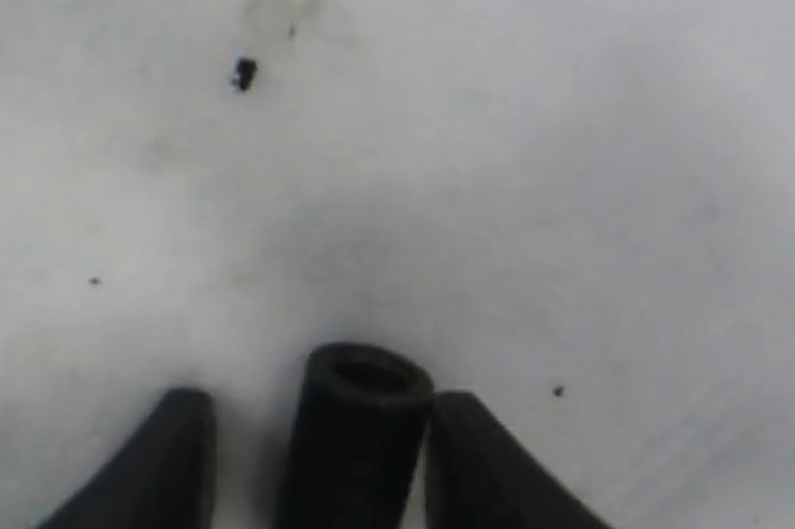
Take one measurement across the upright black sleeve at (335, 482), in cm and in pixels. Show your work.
True size ≈ 1.8 cm
Endpoints: (282, 469), (405, 500)
Size in pixels = √((405 - 282)² + (500 - 469)²) = 127 px
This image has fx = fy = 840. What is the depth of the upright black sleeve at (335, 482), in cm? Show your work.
Distance = focal length · true size / size in pixels = 840 · 1.8 / 127 = 11.9 cm
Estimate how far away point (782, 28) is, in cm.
13.0
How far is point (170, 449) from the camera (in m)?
0.095
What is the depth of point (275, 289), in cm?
12.4
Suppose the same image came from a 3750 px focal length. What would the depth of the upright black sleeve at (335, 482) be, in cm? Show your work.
Distance = focal length · true size / size in pixels = 3750 · 1.8 / 127 = 53.1 cm
